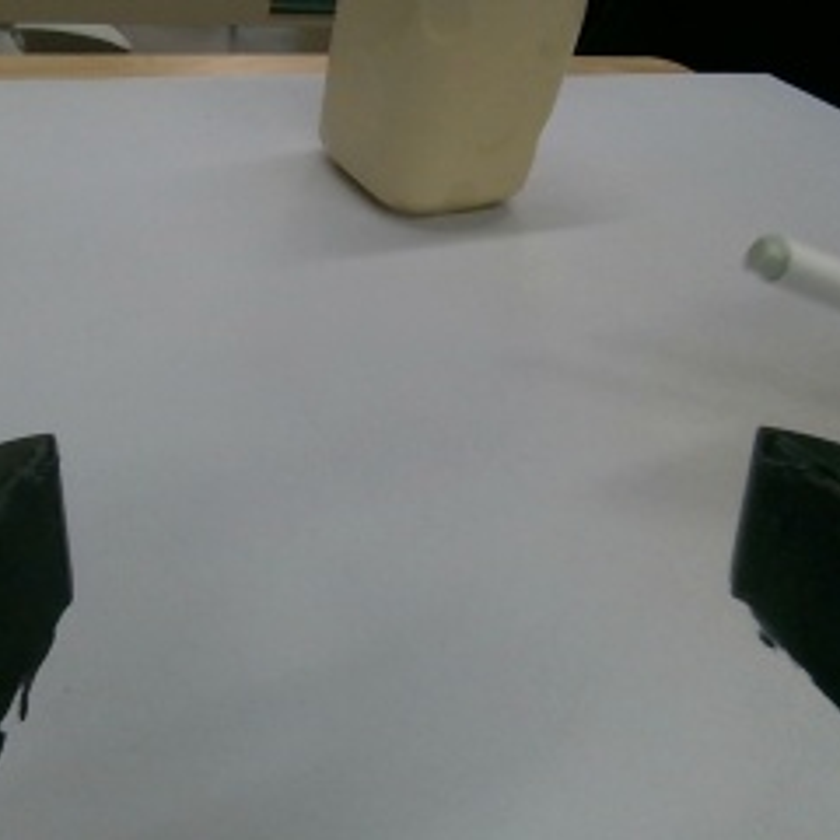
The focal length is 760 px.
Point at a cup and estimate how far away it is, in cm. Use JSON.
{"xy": [446, 96], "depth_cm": 29.3}
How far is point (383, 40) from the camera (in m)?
0.296
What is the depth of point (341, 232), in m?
0.321
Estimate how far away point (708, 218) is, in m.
0.390
